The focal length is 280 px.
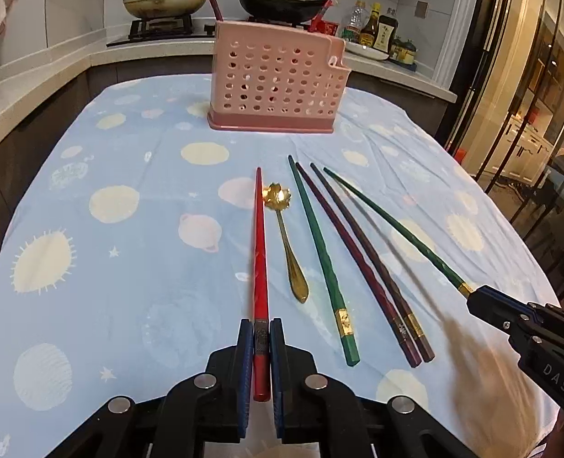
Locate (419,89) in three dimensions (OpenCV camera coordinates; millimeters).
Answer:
(526, -538, 885)

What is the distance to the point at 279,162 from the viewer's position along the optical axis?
0.32 m

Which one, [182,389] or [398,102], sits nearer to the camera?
[182,389]

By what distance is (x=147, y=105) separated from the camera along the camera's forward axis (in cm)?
38.7

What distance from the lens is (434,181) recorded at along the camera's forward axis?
0.38 metres

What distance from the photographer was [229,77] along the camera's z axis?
1.014 feet

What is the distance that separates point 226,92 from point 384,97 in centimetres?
79.7

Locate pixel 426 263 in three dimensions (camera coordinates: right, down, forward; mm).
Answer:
(141, 30, 246)

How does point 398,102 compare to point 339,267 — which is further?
point 398,102

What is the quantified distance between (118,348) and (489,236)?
432 mm

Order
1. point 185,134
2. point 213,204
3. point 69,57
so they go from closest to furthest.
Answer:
point 213,204
point 185,134
point 69,57

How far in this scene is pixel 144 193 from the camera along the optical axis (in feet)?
0.78

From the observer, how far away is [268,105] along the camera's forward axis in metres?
0.35

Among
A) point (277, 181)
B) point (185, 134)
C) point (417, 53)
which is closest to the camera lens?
point (277, 181)

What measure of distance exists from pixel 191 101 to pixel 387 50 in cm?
105.3

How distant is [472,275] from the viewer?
24.9 centimetres

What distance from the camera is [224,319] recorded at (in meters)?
0.17

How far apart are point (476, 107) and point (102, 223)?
4.189ft

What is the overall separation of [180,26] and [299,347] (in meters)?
1.14

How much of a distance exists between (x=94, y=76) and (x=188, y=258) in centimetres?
78.5

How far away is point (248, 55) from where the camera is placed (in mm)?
294

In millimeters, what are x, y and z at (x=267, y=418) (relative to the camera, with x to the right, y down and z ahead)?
(-6, 104, 130)

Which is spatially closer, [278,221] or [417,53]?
[278,221]
